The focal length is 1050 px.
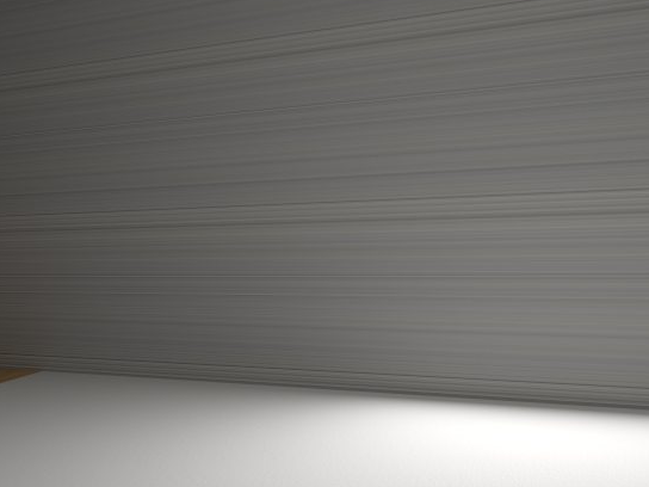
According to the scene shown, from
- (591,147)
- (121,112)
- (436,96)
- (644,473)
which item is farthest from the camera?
(121,112)

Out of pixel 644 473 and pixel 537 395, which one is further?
pixel 537 395

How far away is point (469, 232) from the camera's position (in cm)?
500

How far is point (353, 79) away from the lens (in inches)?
205

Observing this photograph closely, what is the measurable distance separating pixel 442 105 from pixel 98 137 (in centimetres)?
215

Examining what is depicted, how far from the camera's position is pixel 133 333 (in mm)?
6077

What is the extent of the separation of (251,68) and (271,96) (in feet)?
0.63

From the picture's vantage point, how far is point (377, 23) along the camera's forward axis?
512 cm

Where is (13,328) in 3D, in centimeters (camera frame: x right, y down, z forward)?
(-194, 53, 655)

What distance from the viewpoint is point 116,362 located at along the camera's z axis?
6158 millimetres

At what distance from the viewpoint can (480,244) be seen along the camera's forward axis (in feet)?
16.3

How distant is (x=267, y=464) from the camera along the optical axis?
418cm

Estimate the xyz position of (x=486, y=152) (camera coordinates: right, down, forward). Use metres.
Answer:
(0.75, -0.43, 4.92)

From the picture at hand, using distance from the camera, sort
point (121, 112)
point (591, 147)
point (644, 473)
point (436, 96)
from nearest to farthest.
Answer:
1. point (644, 473)
2. point (591, 147)
3. point (436, 96)
4. point (121, 112)

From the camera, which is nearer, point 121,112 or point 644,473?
point 644,473

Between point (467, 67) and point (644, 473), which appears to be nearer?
point (644, 473)

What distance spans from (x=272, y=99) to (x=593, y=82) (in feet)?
5.45

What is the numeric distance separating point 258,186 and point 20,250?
180 cm

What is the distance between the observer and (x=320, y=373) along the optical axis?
18.0 feet

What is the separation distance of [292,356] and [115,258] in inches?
50.3

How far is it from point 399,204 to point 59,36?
2.39 meters

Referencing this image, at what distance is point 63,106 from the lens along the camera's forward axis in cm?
616

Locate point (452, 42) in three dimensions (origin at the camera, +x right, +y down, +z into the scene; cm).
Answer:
(60, -94, 494)
